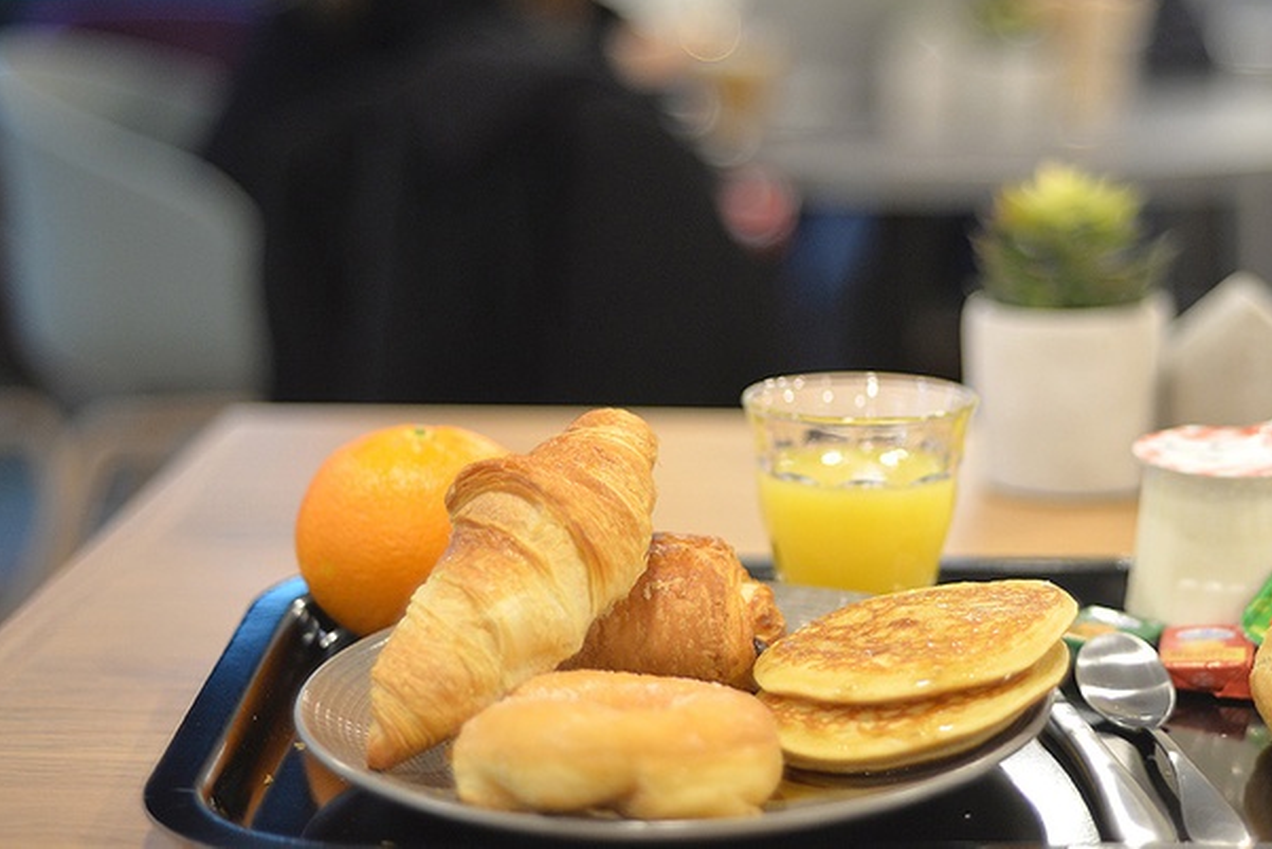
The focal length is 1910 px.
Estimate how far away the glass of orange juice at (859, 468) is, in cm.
93.2
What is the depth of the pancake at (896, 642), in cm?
69.1
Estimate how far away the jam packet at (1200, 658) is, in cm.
78.7
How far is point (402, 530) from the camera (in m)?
0.858
